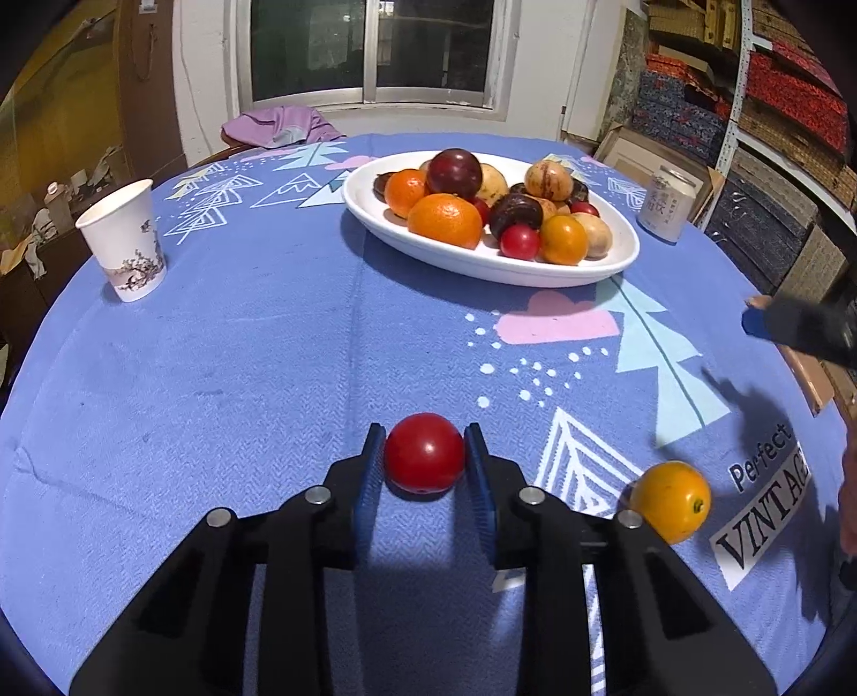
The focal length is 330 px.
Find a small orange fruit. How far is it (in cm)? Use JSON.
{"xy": [671, 501], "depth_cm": 8.9}
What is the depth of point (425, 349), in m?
0.172
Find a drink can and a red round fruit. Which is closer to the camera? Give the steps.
Drink can: at (667, 203), depth ≈ 28.6 cm
Red round fruit: at (423, 453), depth ≈ 10.7 cm
Depths: 10.7 < 28.6
Answer: red round fruit
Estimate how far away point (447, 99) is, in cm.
113.6
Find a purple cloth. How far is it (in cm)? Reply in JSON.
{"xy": [283, 125], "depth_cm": 78.9}
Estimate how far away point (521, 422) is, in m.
0.146
